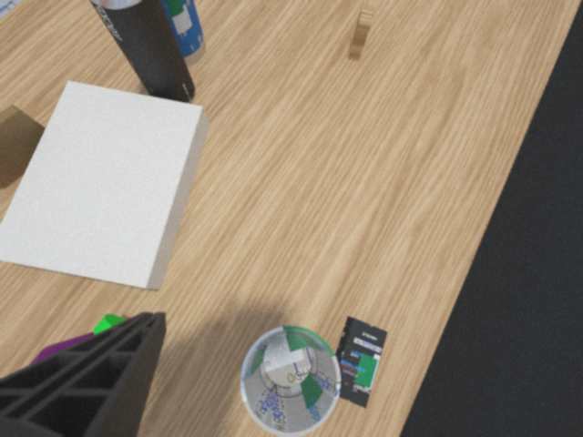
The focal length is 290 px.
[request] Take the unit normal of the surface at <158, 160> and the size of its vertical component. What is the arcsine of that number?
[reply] 90 degrees
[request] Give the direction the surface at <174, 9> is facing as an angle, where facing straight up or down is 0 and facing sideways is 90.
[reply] 90 degrees
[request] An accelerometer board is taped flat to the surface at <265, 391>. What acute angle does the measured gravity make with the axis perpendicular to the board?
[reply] 79 degrees
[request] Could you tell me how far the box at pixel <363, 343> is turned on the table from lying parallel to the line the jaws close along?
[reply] 69 degrees
